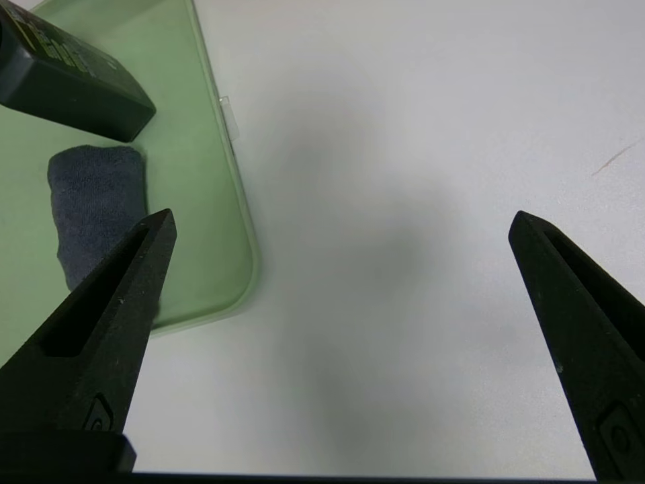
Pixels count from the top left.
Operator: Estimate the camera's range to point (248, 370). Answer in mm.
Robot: Roughly 281 mm from the viewpoint.
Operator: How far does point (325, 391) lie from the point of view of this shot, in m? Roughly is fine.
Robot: 0.27 m, roughly.
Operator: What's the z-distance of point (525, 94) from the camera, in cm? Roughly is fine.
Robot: The depth is 24 cm.
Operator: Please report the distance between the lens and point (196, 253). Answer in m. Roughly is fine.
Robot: Close to 0.29 m.
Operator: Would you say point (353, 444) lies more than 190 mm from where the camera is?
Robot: yes
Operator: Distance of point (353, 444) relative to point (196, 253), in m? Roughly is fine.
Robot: Estimated: 0.16 m.
